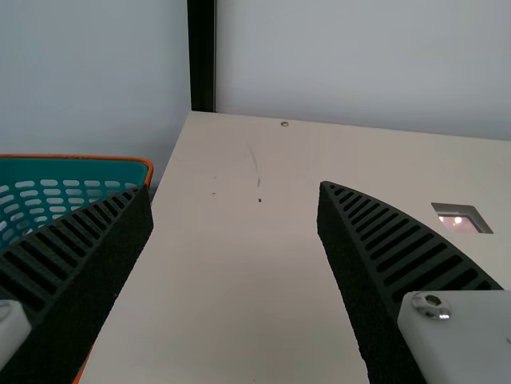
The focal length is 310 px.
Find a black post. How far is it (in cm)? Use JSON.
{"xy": [203, 57], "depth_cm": 50.4}
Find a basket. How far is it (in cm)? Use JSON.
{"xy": [80, 172], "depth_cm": 51.9}
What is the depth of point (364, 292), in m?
0.09
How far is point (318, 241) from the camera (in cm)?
34.7
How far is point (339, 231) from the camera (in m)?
0.11
